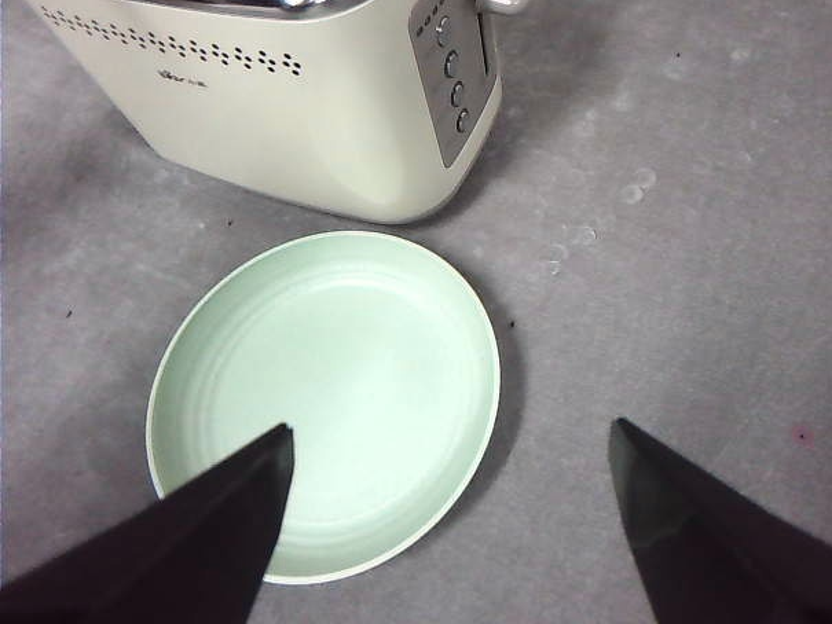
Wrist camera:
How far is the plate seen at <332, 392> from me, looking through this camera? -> The camera is 0.363 m from the plate seen at <332, 392>.
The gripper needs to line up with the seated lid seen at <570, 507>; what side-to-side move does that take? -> This photo doesn't show any seated lid.
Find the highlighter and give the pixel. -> I don't see a highlighter.
